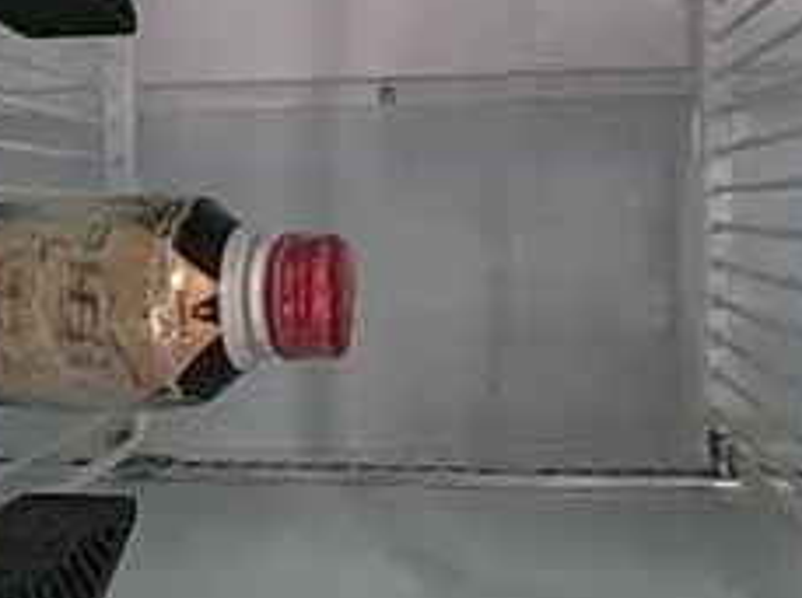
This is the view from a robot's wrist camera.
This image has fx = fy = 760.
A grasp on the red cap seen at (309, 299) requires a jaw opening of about 24 mm.
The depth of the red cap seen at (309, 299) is 214 mm.
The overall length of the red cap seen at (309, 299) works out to 35 mm.
